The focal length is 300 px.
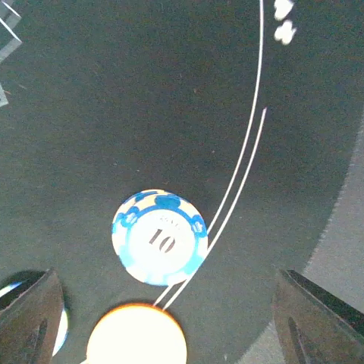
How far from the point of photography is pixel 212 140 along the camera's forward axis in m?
0.142

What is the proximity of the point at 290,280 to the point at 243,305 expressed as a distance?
7.5cm

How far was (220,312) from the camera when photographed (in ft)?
0.493

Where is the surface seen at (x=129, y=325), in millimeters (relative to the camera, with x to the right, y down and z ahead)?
(-26, 70, 142)

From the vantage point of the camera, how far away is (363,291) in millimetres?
157

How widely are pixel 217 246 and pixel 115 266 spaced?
2.01 inches

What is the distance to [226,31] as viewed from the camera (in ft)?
0.455

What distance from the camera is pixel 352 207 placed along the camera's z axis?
0.153 metres

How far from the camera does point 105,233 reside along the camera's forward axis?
0.142 m

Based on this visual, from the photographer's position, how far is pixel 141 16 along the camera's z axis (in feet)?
0.441

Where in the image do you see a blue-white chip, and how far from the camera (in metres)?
[160,236], 0.136 metres

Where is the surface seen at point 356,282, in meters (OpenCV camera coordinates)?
(0.088, 0.051, 0.156)

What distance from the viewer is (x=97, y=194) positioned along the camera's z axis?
0.140 meters

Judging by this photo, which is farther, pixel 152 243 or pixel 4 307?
pixel 152 243

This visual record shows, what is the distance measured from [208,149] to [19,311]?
4.03 inches

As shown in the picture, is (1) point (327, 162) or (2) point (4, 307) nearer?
(2) point (4, 307)

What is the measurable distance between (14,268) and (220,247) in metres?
0.102

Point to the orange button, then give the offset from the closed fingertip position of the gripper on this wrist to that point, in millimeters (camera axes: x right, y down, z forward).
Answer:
(138,334), offset (-16, 41, 47)
